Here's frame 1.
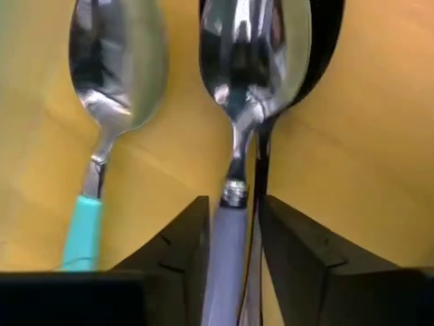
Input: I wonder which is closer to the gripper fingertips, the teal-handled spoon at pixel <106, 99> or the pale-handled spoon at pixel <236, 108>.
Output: pale-handled spoon
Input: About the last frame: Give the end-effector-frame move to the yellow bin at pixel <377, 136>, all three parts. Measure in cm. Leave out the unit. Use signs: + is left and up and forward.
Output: [-4.9, 2.7, 0.7]
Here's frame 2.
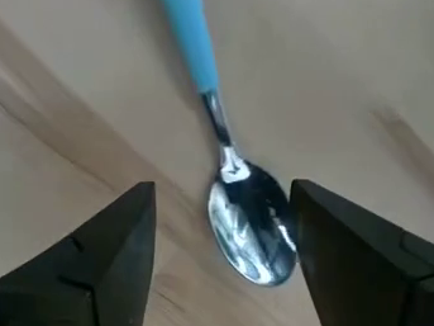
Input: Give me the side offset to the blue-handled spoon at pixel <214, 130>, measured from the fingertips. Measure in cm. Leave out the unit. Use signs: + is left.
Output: 0.3
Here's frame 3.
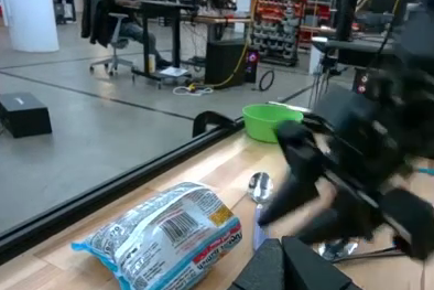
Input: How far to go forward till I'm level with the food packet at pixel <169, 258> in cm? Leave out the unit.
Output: 15.8
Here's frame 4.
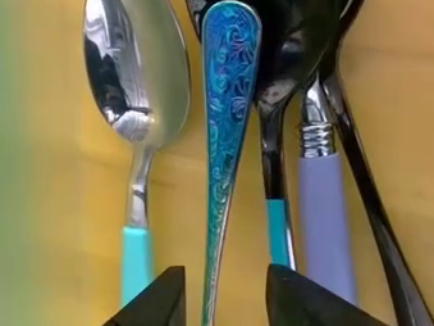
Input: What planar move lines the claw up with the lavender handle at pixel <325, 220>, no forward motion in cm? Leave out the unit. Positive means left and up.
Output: [-3.0, 1.0]
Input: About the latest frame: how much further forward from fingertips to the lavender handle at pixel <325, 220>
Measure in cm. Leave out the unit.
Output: 2.5
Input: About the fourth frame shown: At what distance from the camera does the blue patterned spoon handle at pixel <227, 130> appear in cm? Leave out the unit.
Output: 12.2
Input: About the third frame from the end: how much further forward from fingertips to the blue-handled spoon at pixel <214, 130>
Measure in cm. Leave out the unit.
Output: 4.7
